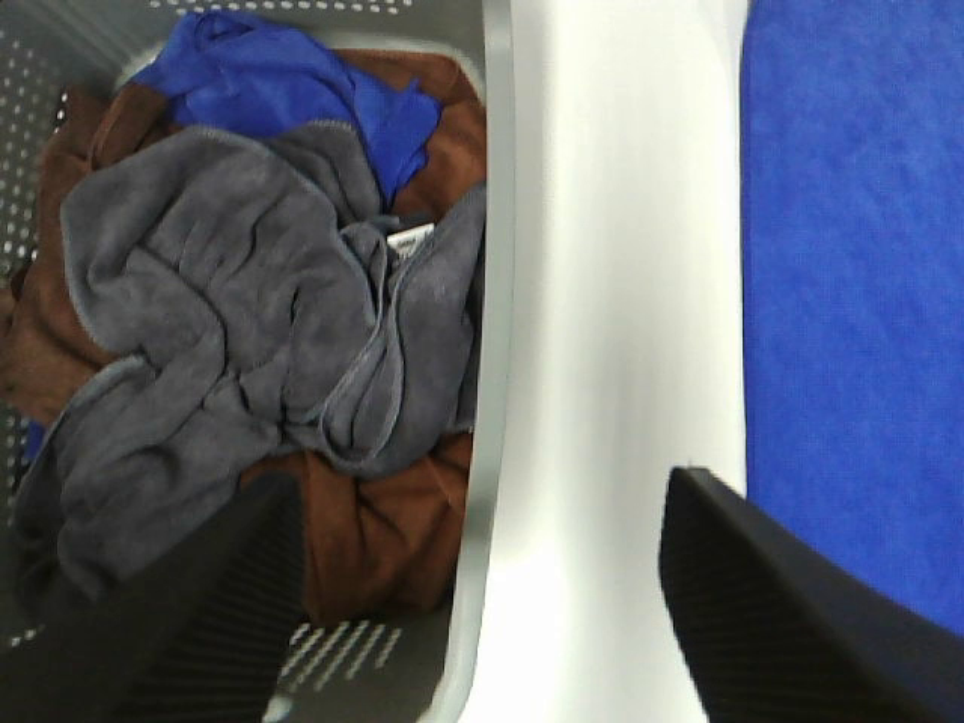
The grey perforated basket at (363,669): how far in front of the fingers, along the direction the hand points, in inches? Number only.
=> 5.5
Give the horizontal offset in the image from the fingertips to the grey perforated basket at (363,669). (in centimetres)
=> left 4.6
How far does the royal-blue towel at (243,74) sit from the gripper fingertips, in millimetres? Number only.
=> 371
